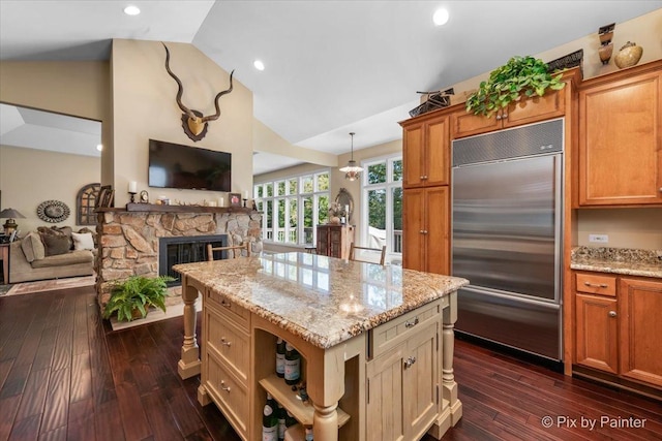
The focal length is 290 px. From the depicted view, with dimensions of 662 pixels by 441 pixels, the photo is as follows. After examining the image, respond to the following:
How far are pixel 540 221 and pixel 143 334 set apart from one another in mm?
3961

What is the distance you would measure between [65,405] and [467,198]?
3515mm

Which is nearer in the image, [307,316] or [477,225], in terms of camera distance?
[307,316]

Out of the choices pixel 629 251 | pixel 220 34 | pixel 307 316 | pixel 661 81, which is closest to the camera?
pixel 307 316

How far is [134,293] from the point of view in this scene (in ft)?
10.9

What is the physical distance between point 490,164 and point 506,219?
1.71 ft

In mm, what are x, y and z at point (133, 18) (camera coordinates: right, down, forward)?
(-2189, -2252, 3180)

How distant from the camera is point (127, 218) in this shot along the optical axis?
11.9 ft

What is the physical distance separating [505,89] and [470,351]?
7.80 ft

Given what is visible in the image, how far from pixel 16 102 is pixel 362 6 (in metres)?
4.19

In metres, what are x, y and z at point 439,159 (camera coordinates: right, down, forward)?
(1.15, -0.65, 3.05)

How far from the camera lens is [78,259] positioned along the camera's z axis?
214 inches

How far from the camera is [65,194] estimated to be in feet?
22.6

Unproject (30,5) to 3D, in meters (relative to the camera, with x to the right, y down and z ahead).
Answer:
(-2.71, -1.94, 2.58)

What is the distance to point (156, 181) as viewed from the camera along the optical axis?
383cm

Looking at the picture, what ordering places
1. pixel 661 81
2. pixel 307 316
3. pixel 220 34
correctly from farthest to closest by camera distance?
pixel 220 34 → pixel 661 81 → pixel 307 316

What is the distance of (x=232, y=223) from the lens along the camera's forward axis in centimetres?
458

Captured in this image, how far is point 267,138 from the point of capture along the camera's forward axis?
18.9 ft

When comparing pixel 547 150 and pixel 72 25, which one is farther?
pixel 72 25

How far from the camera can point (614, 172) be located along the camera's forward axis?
222 centimetres

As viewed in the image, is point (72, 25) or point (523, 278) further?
point (72, 25)

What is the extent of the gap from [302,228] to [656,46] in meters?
7.22

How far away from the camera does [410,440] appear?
1.42 metres
